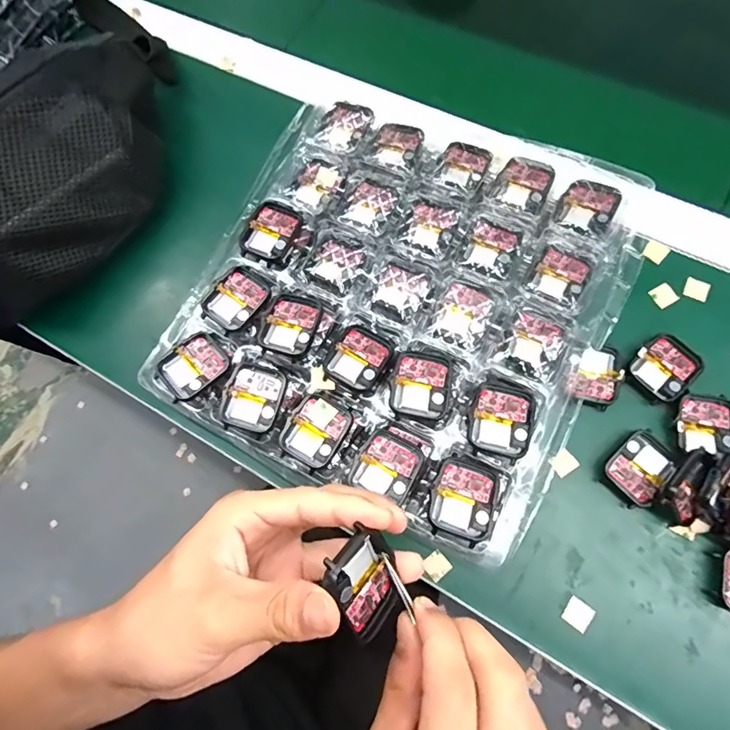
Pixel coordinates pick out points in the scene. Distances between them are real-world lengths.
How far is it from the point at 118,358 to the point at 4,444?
0.958m

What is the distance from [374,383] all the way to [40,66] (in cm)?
33.5

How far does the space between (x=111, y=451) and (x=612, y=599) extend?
3.658 feet

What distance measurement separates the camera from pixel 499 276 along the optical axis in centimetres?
31.7

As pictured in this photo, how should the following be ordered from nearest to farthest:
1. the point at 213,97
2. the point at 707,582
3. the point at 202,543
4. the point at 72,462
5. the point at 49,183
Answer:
the point at 202,543
the point at 707,582
the point at 49,183
the point at 213,97
the point at 72,462

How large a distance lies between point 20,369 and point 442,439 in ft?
4.008

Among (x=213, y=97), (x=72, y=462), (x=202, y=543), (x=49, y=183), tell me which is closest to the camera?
(x=202, y=543)

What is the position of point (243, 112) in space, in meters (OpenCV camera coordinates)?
(-0.117, -0.243, 0.439)

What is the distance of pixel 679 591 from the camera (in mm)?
284

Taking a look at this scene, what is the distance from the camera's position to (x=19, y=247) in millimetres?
328

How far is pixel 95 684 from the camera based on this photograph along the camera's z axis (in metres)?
0.214

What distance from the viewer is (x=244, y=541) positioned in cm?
22.5

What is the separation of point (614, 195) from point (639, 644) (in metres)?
0.296

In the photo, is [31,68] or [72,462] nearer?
[31,68]

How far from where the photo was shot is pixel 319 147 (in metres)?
0.360

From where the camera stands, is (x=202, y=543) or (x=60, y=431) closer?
(x=202, y=543)

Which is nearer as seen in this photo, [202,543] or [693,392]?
[202,543]

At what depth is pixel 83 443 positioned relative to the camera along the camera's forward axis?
1.092 metres

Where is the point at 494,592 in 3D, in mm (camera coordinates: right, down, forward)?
(84, 147, 295)

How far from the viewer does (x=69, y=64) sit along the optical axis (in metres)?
0.341

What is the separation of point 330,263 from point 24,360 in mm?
1134

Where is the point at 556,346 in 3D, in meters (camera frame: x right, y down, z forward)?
(0.126, -0.012, 0.301)

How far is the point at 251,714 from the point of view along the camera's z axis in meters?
0.350
